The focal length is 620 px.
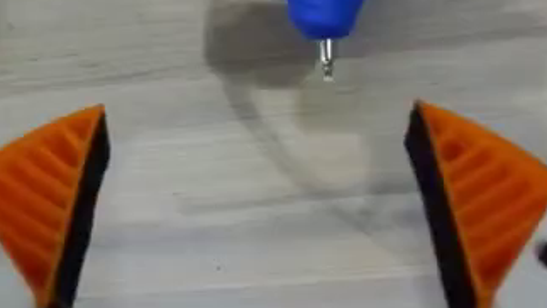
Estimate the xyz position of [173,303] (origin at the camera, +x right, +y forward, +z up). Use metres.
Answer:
(-0.068, 0.430, -0.101)

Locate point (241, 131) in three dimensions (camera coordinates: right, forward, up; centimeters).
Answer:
(-2.0, 38.5, 1.5)

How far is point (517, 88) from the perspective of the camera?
366 millimetres

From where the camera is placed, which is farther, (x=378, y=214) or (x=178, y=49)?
(x=378, y=214)

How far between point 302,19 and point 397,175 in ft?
0.404

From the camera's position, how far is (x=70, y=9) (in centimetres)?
36.6

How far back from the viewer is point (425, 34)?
35.8 centimetres

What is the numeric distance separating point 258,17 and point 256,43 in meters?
0.015

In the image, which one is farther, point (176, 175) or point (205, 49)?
point (176, 175)

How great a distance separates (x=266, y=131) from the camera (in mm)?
384

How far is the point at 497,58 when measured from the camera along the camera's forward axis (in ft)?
1.182

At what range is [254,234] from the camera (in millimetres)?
408

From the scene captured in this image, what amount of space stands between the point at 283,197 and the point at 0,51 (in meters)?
0.200

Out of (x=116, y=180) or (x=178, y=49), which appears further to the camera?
(x=116, y=180)

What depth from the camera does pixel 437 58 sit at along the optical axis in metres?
0.362

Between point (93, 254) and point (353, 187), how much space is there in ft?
0.588

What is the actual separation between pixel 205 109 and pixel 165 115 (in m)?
0.026

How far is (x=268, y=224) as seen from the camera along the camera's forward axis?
0.405 m

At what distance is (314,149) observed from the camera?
38.6cm

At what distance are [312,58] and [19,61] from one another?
183 millimetres

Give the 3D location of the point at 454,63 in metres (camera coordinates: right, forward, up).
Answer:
(0.105, 0.363, 0.053)
